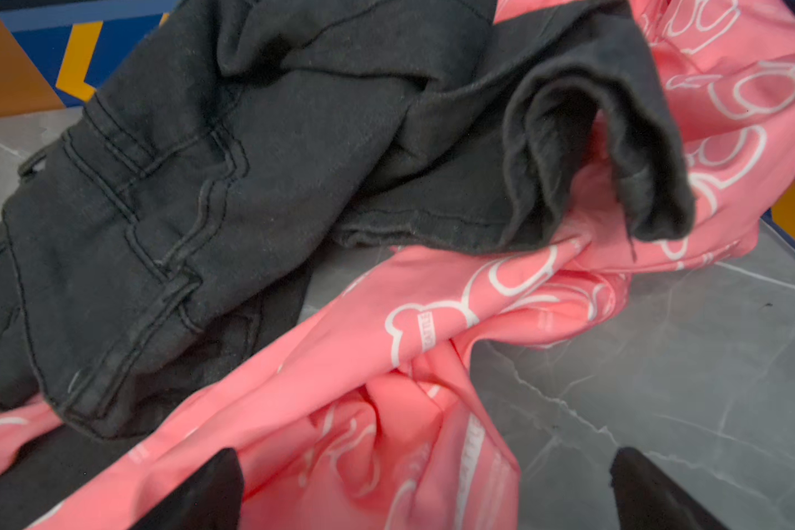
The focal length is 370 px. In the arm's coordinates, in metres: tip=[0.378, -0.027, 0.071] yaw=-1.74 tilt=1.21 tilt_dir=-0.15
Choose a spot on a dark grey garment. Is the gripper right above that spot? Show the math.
Dark grey garment: pixel (329, 101)
Spot straight below the gripper: (432, 516)
Gap right in the image ~ -0.037 m
Gap up in the image ~ 0.127 m
Image right, in the arm's axes = (cos(yaw), sin(yaw)) = (cos(-1.74), sin(-1.74)) = (-0.168, -0.986)
Image up, in the arm's axes = (-sin(yaw), cos(yaw)) = (0.986, -0.168)
Move = gap right * image right + gap up * image up = -0.037 * (-0.168, -0.986) + 0.127 * (0.986, -0.168) = (0.131, 0.015) m
New position = tip + move = (0.378, -0.027) + (0.131, 0.015) = (0.509, -0.012) m
Distance to move = sqrt(0.131**2 + 0.015**2) = 0.132 m
Lined up (within 0.02 m)? 0.132 >= 0.02, so no
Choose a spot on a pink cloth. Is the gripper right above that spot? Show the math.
Pink cloth: pixel (370, 390)
Spot straight below the gripper: (432, 516)
Gap right in the image ~ -0.018 m
Gap up in the image ~ 0.025 m
Image right, in the arm's axes = (cos(yaw), sin(yaw)) = (cos(-1.74), sin(-1.74)) = (-0.168, -0.986)
Image up, in the arm's axes = (-sin(yaw), cos(yaw)) = (0.986, -0.168)
Move = gap right * image right + gap up * image up = -0.018 * (-0.168, -0.986) + 0.025 * (0.986, -0.168) = (0.028, 0.014) m
New position = tip + move = (0.378, -0.027) + (0.028, 0.014) = (0.406, -0.013) m
Distance to move = sqrt(0.028**2 + 0.014**2) = 0.031 m
Lined up (within 0.02 m)? 0.031 >= 0.02, so no
